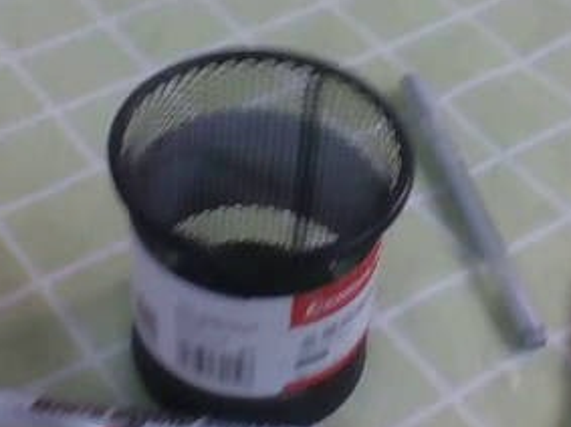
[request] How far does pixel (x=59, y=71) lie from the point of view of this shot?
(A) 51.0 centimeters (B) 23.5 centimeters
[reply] A
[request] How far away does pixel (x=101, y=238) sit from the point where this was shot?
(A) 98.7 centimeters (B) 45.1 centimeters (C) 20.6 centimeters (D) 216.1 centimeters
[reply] B
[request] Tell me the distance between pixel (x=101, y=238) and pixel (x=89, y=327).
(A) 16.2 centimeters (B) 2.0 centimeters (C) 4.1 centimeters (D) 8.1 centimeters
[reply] C
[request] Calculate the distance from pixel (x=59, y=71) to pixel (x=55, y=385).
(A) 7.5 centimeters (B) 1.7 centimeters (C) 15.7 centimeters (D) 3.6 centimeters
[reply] C
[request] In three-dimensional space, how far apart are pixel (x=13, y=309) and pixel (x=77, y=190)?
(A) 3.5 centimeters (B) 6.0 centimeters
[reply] B
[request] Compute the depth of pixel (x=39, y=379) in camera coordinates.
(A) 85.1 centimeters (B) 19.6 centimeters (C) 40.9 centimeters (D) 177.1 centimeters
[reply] C
